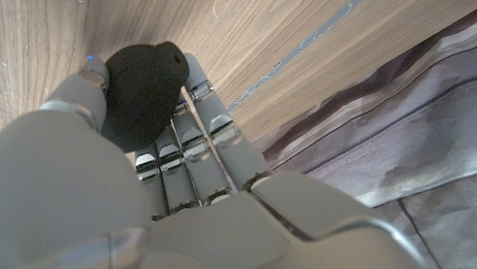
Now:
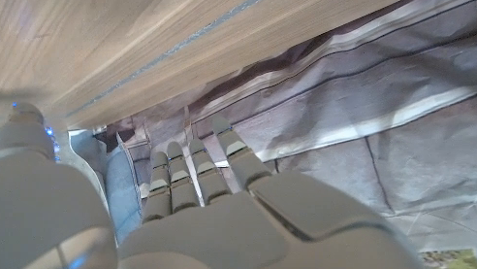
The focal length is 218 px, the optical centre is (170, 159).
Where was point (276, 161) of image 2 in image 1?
[401, 201]
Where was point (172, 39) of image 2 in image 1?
[241, 86]
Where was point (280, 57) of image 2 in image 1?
[369, 80]
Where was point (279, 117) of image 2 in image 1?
[388, 145]
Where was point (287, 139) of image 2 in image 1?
[410, 170]
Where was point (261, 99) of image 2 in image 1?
[355, 129]
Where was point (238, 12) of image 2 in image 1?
[309, 43]
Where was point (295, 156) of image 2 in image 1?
[432, 191]
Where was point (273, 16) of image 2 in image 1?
[352, 37]
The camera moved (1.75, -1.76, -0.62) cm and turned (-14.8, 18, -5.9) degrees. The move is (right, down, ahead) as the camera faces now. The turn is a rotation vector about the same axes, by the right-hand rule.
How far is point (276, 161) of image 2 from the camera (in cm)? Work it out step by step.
Match in image 1: (401, 201)
Lens distortion: small
Without the rotation = (401, 201) rotated by (14.8, -18, 5.9) degrees = (285, 156)
Shift in x = 285 - 276 = 9 px, too small to triangulate
Estimated depth ~ 51.9 cm
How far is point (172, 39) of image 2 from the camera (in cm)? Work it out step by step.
Match in image 1: (241, 86)
Lens distortion: small, but non-square pixels can throw off triangulation
Estimated depth ~ 33.2 cm
